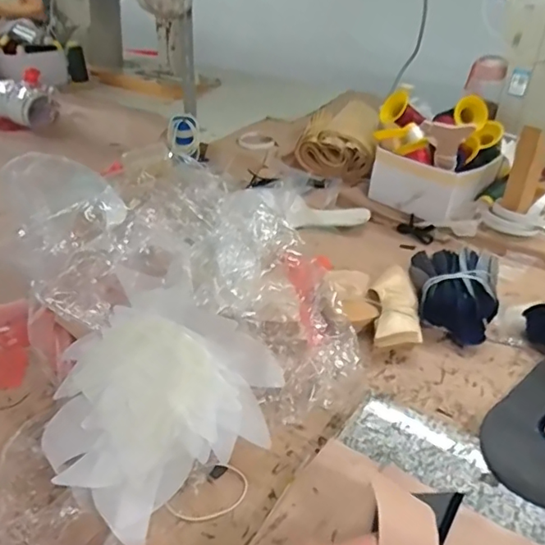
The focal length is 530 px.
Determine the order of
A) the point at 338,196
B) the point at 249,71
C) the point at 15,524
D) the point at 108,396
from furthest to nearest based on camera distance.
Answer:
1. the point at 249,71
2. the point at 338,196
3. the point at 108,396
4. the point at 15,524

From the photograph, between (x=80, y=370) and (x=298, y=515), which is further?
(x=80, y=370)

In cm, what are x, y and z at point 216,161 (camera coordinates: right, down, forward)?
(-11.9, -23.6, 112.6)

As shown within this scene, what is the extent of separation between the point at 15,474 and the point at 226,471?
0.20 metres

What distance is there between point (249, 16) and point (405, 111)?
77.7cm

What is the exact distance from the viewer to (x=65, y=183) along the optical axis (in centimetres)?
71.7

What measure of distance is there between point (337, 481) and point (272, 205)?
1.534 ft

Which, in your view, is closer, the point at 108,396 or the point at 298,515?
the point at 298,515

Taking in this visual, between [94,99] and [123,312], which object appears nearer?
[123,312]

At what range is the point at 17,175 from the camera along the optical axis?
2.389 feet

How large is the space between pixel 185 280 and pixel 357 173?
1.700 ft

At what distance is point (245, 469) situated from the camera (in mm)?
516

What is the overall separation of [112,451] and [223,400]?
11.3cm

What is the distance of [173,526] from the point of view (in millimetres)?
468

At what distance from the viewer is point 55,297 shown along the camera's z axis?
0.59 meters

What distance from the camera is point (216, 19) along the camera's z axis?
4.841 ft

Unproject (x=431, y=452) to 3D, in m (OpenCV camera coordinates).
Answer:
(0.155, 0.175, 0.517)

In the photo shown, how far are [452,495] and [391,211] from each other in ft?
1.84

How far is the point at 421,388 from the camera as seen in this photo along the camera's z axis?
2.006ft

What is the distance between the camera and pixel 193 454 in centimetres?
49.9

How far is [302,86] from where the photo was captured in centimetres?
160.8

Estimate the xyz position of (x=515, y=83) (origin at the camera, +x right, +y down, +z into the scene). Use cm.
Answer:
(44.6, -34.7, 97.3)

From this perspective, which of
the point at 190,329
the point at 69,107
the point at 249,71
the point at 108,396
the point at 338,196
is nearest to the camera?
the point at 108,396
